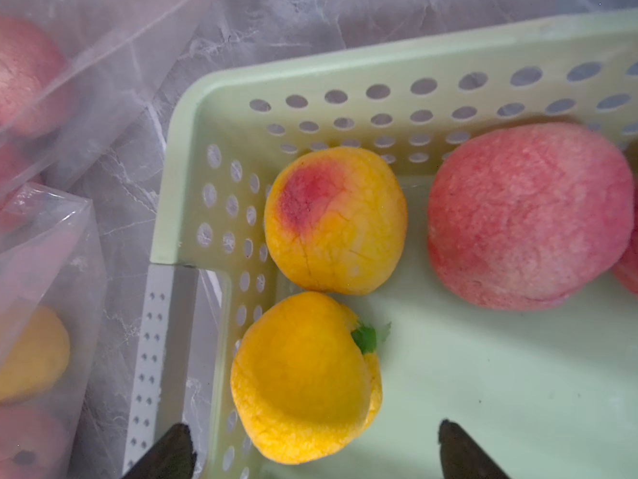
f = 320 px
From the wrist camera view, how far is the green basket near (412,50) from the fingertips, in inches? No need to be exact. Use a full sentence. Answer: The straight-line distance between the gripper tips and the green basket near (412,50) is 4 in.
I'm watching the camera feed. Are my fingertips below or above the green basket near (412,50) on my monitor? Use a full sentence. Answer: In the camera image, the fingertips are below the green basket near (412,50).
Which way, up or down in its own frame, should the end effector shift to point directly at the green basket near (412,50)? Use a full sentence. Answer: For pointing at the green basket near (412,50), the required vertical shift in gripper coordinates is up.
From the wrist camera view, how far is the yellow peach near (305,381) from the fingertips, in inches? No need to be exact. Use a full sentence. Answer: The straight-line distance between the gripper tips and the yellow peach near (305,381) is 1 in.
